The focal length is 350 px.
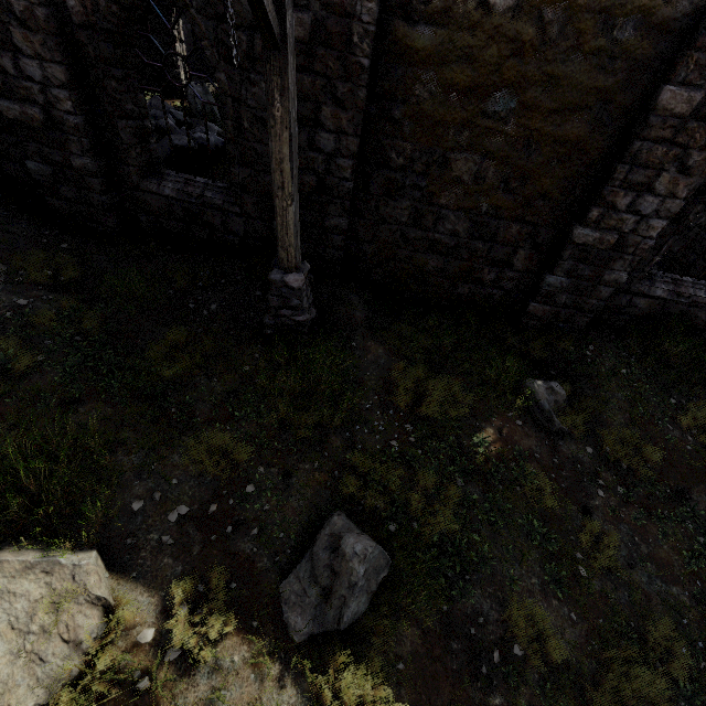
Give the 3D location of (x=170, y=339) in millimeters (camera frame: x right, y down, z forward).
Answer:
(-2966, -224, 5734)

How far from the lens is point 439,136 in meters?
5.71

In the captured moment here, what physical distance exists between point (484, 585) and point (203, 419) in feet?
14.0

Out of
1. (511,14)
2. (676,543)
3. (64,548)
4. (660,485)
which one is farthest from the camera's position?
(660,485)

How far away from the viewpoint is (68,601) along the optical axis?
294 cm

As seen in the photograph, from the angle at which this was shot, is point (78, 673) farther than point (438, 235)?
No

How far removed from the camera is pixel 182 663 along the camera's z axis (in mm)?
3047

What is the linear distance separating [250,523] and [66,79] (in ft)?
23.9

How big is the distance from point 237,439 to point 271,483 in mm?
814

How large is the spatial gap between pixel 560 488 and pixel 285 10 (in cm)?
707

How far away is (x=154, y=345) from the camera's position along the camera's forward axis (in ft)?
18.3

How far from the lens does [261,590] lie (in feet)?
12.2

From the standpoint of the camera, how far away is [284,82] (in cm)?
387

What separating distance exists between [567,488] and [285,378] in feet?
15.6

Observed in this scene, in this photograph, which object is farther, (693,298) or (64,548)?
(693,298)

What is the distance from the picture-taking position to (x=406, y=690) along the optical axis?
352 cm

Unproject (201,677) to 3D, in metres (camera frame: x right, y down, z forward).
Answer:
(-1.29, 2.77, 3.01)

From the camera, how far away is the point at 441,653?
12.6ft

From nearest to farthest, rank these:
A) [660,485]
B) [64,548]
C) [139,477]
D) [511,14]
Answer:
[64,548], [139,477], [511,14], [660,485]

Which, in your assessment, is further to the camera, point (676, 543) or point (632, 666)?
point (676, 543)

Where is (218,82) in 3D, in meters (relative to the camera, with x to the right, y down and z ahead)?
(-2.13, -4.30, 5.61)

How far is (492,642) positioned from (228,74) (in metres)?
8.51

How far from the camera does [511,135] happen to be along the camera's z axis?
5.57m
